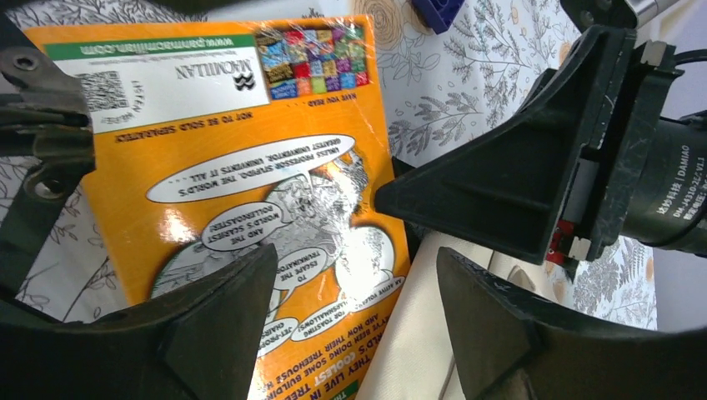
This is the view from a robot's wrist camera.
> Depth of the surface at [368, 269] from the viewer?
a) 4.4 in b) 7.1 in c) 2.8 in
b
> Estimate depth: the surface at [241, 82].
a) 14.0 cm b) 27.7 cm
a
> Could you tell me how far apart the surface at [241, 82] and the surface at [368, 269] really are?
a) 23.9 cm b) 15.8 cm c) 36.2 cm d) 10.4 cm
d
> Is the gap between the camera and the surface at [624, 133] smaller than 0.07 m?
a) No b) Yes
a
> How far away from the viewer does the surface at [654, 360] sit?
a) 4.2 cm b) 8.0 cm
a
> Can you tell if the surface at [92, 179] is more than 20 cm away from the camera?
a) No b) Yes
a
